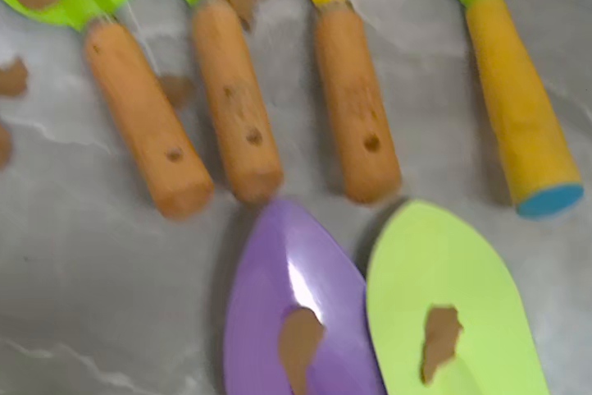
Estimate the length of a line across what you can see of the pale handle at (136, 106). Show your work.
Physical size ≈ 8.5 cm
Endpoints: (92, 24), (194, 212)
Apparent size = √((194 - 92)² + (212 - 24)²) = 214 px
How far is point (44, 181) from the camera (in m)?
0.226
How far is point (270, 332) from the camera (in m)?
0.218
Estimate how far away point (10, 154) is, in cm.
22.5
